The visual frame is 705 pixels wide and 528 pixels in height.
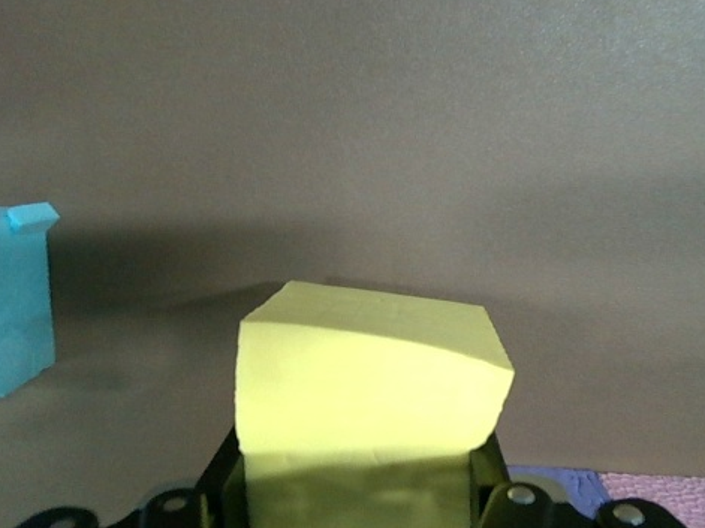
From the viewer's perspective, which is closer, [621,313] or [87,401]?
[621,313]

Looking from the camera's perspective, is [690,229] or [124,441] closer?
[690,229]

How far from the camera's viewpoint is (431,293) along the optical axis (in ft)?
0.682

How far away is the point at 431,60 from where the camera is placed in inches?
7.45

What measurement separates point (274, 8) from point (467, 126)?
2.98 inches

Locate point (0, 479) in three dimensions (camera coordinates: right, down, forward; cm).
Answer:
(-13.6, 8.3, 24.1)

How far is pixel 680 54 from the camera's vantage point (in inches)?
7.12

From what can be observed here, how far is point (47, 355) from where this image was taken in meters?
0.223

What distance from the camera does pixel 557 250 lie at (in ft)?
0.656

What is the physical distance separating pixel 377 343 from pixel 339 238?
82 millimetres

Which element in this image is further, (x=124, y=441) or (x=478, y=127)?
(x=124, y=441)

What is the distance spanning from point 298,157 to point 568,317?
11.2 cm

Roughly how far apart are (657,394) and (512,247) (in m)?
0.079

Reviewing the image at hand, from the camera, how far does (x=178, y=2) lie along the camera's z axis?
193 millimetres

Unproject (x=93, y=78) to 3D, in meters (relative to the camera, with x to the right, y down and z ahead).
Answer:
(-0.088, -0.064, 0.202)

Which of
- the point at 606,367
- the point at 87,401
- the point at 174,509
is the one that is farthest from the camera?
the point at 87,401

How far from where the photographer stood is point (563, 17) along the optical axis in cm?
18.2

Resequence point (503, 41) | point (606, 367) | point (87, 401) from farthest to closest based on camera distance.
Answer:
point (87, 401)
point (606, 367)
point (503, 41)

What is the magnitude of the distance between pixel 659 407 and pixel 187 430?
0.178 metres

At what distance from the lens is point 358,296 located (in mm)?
183

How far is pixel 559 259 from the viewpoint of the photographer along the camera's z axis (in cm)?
20.1

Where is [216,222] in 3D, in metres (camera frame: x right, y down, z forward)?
(-0.048, -0.015, 0.209)

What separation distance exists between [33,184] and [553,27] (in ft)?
0.618
